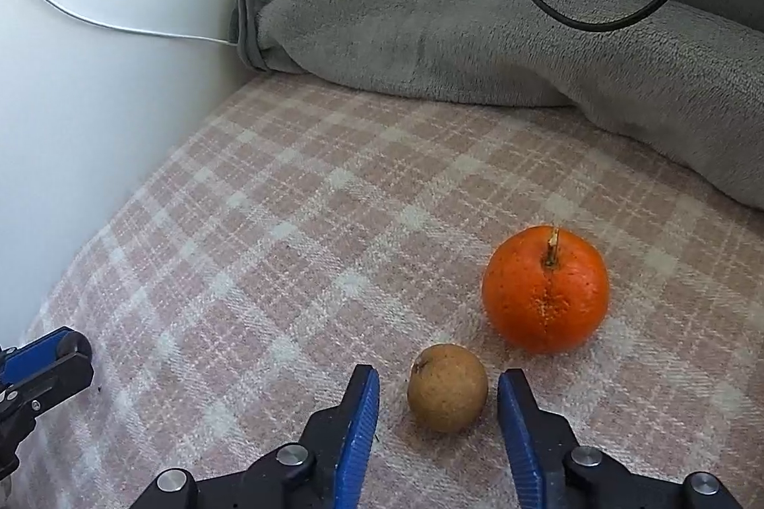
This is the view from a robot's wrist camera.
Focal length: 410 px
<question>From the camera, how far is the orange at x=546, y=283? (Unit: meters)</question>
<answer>0.114</answer>
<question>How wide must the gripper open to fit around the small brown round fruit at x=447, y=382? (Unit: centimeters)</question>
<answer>2.4</answer>
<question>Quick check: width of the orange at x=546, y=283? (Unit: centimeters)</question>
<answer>3.9</answer>
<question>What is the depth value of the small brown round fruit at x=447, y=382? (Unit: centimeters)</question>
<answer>11.4</answer>
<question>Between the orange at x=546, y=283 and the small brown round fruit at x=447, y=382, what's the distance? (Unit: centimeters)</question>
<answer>4.0</answer>
